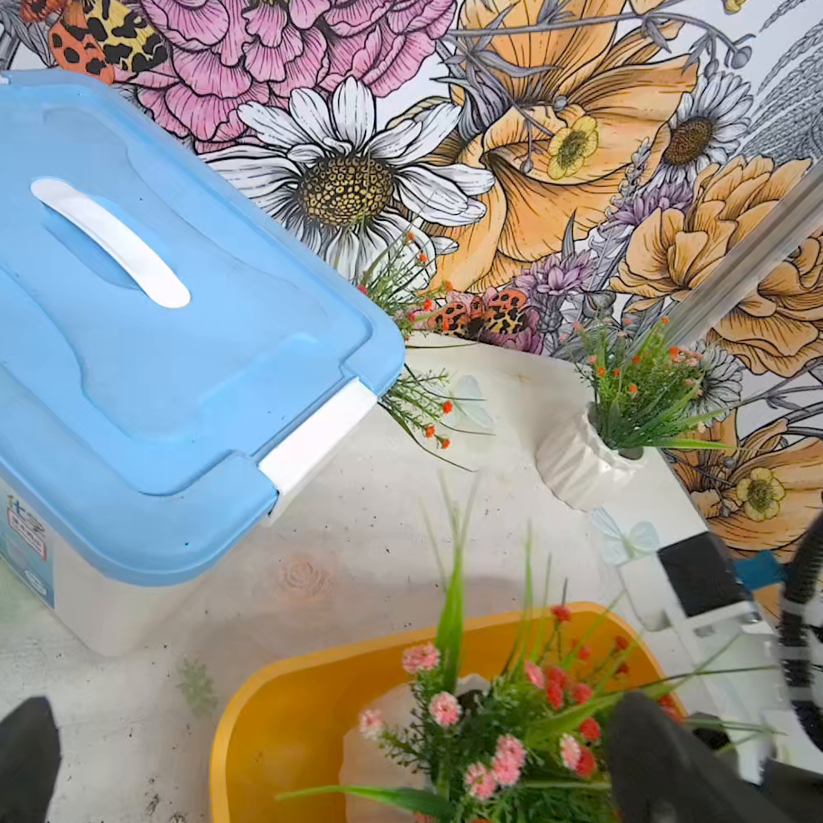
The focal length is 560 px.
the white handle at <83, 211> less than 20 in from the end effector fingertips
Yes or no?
Yes
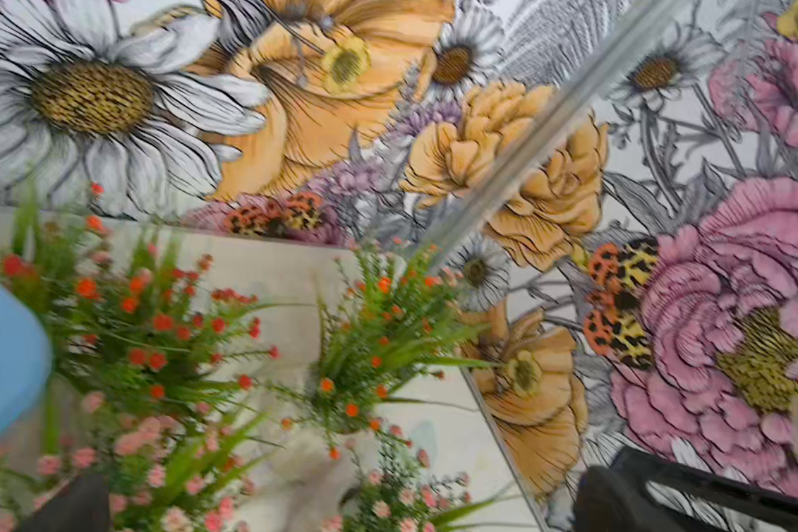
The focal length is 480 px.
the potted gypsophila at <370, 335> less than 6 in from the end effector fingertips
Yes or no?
No
